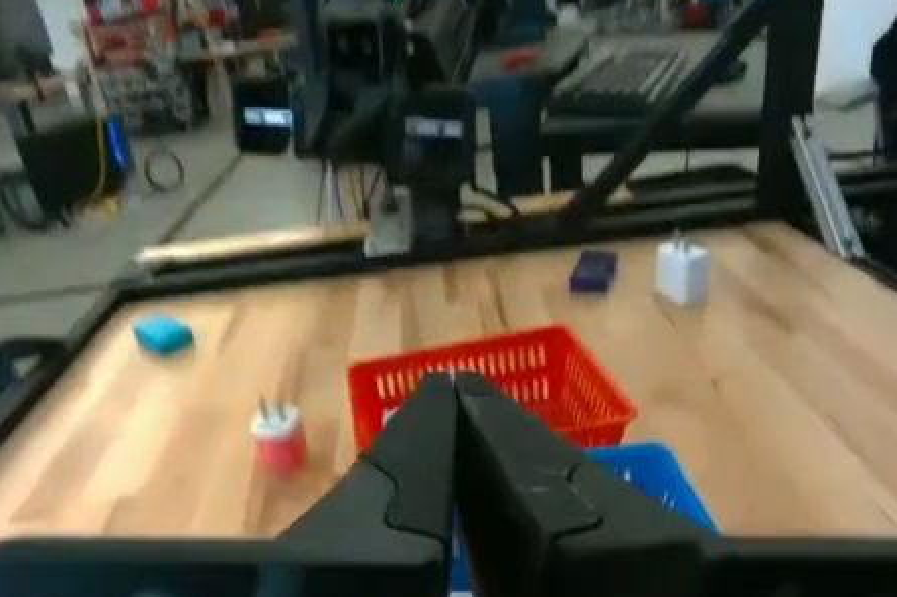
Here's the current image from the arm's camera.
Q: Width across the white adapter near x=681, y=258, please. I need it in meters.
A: 0.040
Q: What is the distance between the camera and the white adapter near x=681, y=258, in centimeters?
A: 54.9
